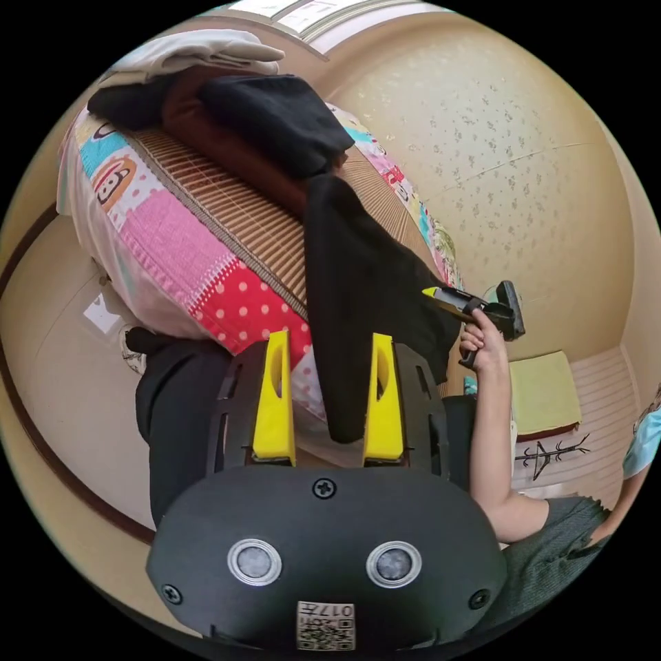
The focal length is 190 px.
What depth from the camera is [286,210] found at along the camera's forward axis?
0.218 m

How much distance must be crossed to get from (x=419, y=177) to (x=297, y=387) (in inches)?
65.61

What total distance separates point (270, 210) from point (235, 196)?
0.047m

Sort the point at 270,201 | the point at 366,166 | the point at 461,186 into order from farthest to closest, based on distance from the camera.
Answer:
the point at 461,186
the point at 366,166
the point at 270,201

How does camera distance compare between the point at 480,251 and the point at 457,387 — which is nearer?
the point at 457,387

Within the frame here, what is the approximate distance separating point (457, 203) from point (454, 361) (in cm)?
132.4

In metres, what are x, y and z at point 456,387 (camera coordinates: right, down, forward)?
(0.423, 0.175, 0.581)

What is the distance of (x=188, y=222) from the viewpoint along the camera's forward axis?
129mm

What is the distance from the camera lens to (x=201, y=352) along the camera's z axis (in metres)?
0.171

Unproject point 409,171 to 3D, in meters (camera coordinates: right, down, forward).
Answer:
(0.556, -1.240, 1.065)

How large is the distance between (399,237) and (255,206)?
0.453m

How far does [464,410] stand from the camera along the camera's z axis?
0.320 metres

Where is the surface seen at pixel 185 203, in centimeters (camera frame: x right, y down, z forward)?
(-14.4, -12.8, 12.4)

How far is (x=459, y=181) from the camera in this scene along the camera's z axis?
967 mm

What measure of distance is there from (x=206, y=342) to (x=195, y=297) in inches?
2.33

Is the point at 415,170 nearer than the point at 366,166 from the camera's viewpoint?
No

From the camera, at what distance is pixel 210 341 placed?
0.601 ft

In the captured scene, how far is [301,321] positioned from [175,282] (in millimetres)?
127

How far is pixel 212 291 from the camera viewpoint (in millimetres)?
147

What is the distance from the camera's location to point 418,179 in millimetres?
1086

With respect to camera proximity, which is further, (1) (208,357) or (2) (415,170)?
(2) (415,170)

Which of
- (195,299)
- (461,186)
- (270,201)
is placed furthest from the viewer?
(461,186)

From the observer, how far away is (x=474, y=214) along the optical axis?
1.096 metres
